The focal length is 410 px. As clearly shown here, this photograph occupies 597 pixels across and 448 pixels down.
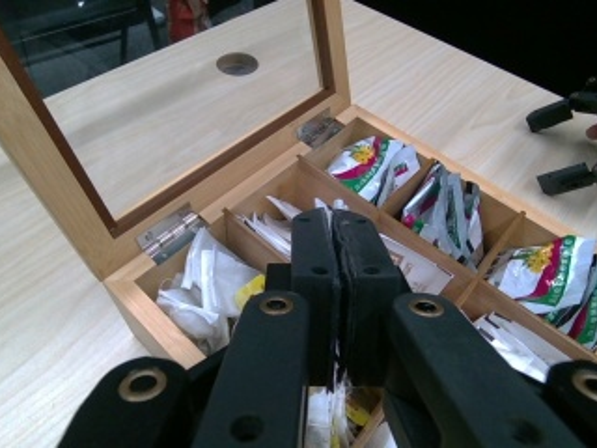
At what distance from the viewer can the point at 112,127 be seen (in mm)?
204

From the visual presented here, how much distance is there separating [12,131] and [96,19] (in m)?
0.064

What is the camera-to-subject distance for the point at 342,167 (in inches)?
12.01

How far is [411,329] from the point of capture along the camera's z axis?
0.225 feet

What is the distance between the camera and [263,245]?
0.789ft

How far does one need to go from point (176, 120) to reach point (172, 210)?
52 mm

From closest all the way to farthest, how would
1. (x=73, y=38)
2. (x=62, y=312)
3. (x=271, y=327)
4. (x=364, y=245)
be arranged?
(x=271, y=327)
(x=364, y=245)
(x=73, y=38)
(x=62, y=312)

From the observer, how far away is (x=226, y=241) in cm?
26.4

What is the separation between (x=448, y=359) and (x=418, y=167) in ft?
0.841

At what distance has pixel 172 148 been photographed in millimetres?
233

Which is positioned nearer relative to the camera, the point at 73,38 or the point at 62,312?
the point at 73,38

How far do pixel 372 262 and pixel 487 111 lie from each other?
0.447 m

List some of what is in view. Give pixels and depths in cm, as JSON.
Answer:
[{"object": "box", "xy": [502, 232], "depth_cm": 28.3}]

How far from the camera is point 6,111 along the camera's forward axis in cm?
16.5

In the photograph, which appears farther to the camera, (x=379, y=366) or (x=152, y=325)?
(x=152, y=325)

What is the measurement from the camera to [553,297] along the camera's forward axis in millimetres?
234

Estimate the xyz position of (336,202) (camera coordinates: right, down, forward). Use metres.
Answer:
(0.026, -0.015, 0.282)

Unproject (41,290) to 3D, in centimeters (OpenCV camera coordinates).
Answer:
(-18.6, 4.8, 29.0)
